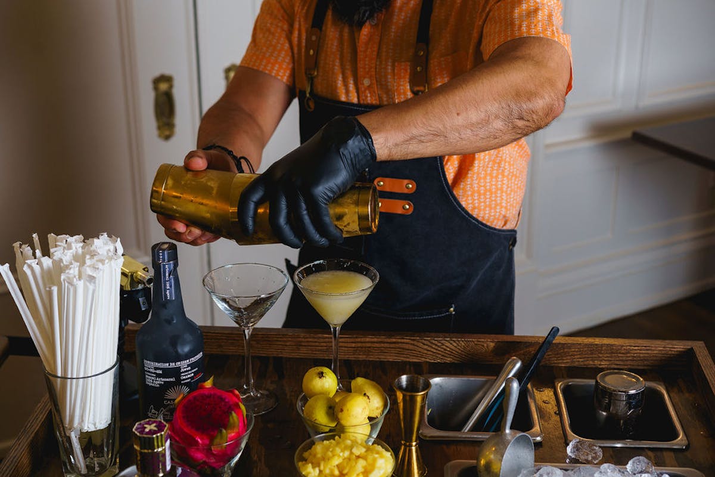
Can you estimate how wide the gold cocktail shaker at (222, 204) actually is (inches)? Approx. 3.3 in.
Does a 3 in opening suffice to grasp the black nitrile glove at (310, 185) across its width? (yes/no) No.
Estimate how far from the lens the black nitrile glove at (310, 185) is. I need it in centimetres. Approx. 142.8 cm.
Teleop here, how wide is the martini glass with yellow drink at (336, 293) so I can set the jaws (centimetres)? Approx. 9.0 cm.
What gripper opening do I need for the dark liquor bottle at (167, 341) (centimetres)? Approx. 7.7 cm.
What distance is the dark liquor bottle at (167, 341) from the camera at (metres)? Approx. 1.428 m.
